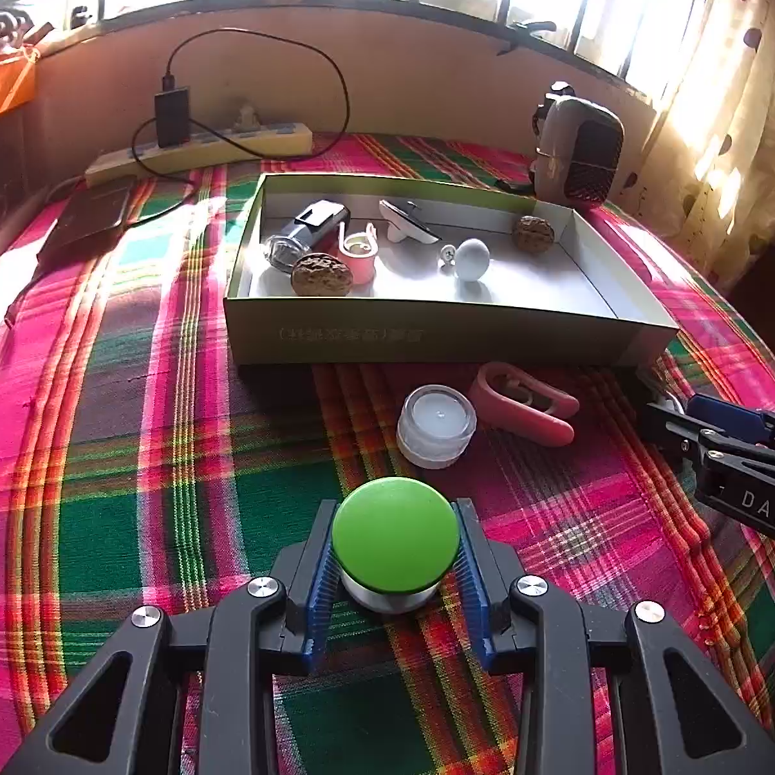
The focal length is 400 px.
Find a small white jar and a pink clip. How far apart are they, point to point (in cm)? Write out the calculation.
Small white jar: pixel (437, 423), depth ≈ 13.9 cm
Pink clip: pixel (524, 407), depth ≈ 15.1 cm
Difference in the image plane ≈ 3.6 cm
Depth difference = 15.1 - 13.9 = 1.2 cm
Total distance = √(difference in the image plane² + depth difference²) = √(3.6² + 1.2²) = 3.8 cm
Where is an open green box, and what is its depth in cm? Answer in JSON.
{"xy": [447, 343], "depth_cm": 17.2}
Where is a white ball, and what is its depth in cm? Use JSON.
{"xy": [472, 259], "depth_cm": 21.7}
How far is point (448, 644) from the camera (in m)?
0.109
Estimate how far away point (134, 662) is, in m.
0.050
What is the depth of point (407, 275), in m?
0.224
